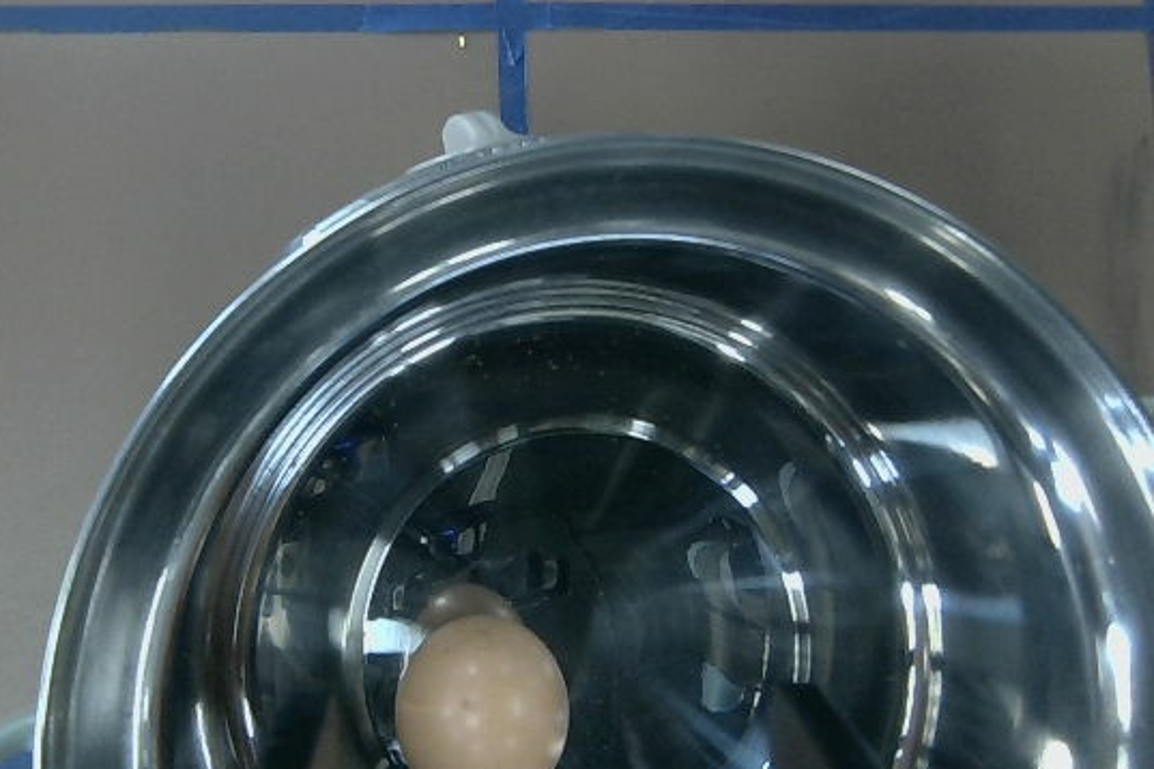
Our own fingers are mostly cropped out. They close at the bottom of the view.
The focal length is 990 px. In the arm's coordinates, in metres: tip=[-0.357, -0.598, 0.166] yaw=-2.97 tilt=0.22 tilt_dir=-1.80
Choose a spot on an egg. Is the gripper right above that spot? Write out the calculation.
Egg: at (482, 714)
Going straight down, the gripper lands at: (495, 647)
Offset right in the image ≈ -0.004 m
Offset up in the image ≈ -0.015 m
Image right, in the arm's axes = (cos(yaw), sin(yaw)) = (cos(-2.97), sin(-2.97)) = (-0.985, -0.171)
Image up, in the arm's axes = (-sin(yaw), cos(yaw)) = (0.171, -0.985)
Move = offset right × image right + offset up × image up = -0.004 × (-0.985, -0.171) + (-0.015) × (0.171, -0.985) = (0.001, 0.015) m
Target = tip + move = (-0.357, -0.598) + (0.001, 0.015) = (-0.356, -0.583) m
Length of the move = √(0.001² + 0.015²) = 0.015 m
Lined up (within 0.02 m)? 0.015 < 0.02, so yes
